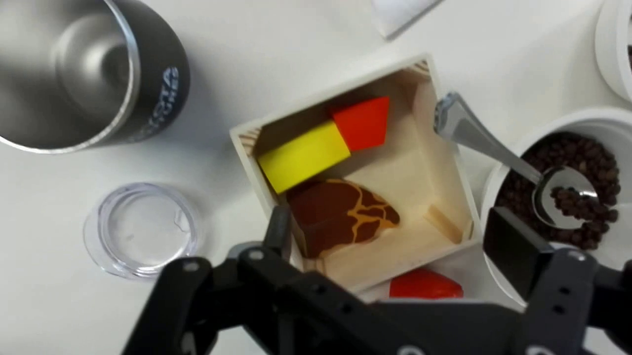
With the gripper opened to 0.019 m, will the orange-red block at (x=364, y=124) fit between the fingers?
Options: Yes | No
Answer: No
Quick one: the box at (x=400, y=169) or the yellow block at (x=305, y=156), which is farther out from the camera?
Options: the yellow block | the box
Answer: the box
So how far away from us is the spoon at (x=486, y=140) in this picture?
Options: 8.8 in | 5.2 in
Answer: 8.8 in
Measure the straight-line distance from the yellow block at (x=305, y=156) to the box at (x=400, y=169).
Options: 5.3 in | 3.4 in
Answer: 3.4 in
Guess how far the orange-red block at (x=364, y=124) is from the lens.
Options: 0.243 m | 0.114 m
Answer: 0.243 m
